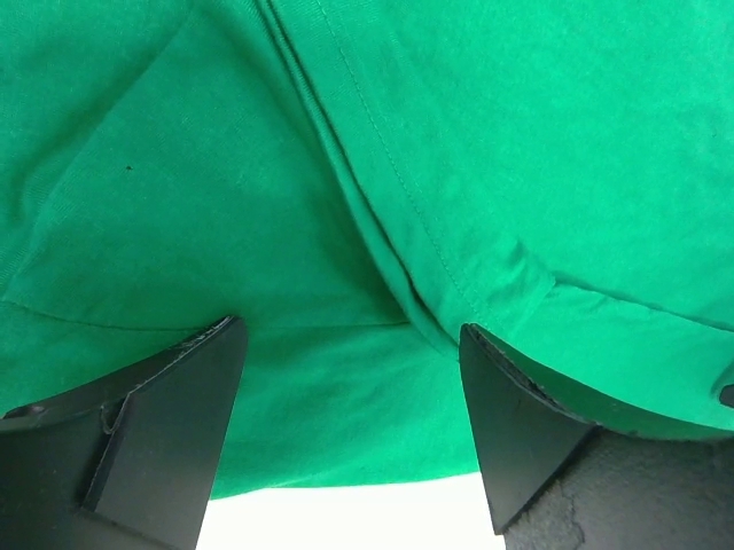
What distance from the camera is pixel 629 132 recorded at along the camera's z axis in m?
0.20

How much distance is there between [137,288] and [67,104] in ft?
0.17

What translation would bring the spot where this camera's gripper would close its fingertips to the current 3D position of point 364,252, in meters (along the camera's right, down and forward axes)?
(0.005, -0.027, 0.009)

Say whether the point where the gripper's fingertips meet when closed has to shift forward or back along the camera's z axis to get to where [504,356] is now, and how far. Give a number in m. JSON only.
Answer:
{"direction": "back", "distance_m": 0.041}

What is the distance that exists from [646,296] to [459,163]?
0.16m

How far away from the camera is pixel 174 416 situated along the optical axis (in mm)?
99

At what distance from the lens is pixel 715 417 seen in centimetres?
35.7

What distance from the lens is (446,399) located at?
198 millimetres

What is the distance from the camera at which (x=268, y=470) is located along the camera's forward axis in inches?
6.51

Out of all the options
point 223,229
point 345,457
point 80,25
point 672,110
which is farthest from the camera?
point 672,110

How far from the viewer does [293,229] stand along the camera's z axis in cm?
14.5

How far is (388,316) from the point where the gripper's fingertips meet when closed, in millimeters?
26

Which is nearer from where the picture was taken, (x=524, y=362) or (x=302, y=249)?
(x=524, y=362)

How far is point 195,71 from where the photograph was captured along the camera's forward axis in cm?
11.9

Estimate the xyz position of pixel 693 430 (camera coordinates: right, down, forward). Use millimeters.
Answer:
(48, 22, 65)

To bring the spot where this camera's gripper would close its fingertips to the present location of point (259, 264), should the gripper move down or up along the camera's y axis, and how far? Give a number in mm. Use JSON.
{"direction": "up", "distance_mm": 22}

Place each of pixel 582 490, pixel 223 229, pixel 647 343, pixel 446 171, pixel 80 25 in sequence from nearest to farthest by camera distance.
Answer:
pixel 582 490 → pixel 80 25 → pixel 223 229 → pixel 446 171 → pixel 647 343

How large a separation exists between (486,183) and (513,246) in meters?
0.03

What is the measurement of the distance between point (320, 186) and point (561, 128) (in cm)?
10.7

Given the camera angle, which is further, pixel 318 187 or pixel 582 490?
pixel 318 187

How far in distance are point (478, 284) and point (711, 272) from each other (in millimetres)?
186

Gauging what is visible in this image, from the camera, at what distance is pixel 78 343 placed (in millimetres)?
128

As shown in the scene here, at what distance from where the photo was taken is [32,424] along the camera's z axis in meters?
0.06

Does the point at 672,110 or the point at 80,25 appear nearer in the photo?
the point at 80,25

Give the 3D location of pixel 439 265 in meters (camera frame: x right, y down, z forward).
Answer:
(0.028, -0.006, 0.171)

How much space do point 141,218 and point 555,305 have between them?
181mm

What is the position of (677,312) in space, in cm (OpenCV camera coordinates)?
(19.1, 2.0, 27.3)
